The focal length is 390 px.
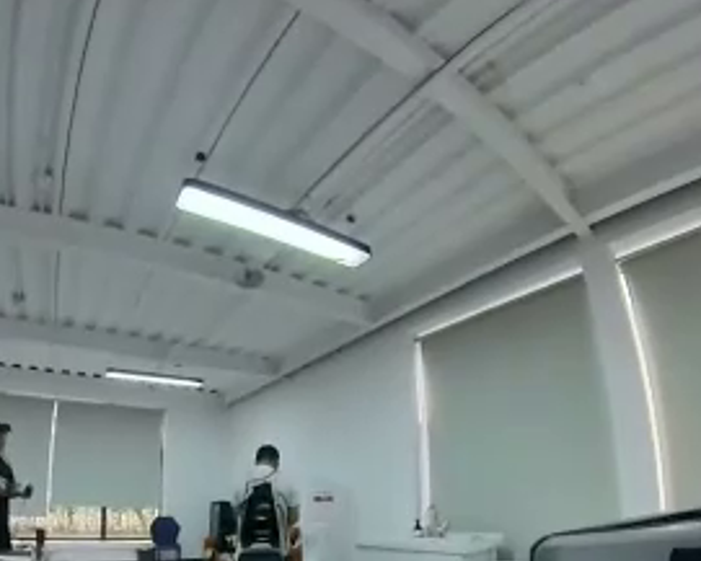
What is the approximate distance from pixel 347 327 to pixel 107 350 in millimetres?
2550

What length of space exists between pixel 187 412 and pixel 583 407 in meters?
4.393

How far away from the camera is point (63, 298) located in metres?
3.082

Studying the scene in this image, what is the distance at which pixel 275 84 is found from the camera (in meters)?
1.843

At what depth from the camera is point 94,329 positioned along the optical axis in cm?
362.9

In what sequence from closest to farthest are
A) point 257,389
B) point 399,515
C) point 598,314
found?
point 598,314, point 399,515, point 257,389

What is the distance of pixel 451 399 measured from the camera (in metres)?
3.072

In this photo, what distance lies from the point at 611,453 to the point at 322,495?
257.3cm

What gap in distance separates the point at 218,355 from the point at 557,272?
3.551m

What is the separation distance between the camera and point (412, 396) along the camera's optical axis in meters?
3.306

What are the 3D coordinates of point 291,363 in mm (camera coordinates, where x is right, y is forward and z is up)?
(-697, 4520, -953)

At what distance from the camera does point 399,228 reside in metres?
2.856

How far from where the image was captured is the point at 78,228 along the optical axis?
228.2cm

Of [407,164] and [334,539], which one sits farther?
[334,539]

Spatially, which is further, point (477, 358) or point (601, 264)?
point (477, 358)

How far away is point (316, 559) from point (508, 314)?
2.775m

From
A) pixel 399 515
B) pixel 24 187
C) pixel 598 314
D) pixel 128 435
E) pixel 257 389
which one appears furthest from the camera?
pixel 257 389

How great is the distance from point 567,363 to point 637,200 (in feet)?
3.652

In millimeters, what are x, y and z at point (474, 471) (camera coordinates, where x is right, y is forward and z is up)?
(982, 2659, -1378)

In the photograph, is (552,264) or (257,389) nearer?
(552,264)

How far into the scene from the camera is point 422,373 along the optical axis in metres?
3.370

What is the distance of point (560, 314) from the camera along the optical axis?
2.673 m

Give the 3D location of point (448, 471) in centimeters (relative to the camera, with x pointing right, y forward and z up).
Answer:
(82.5, 282.0, -146.5)
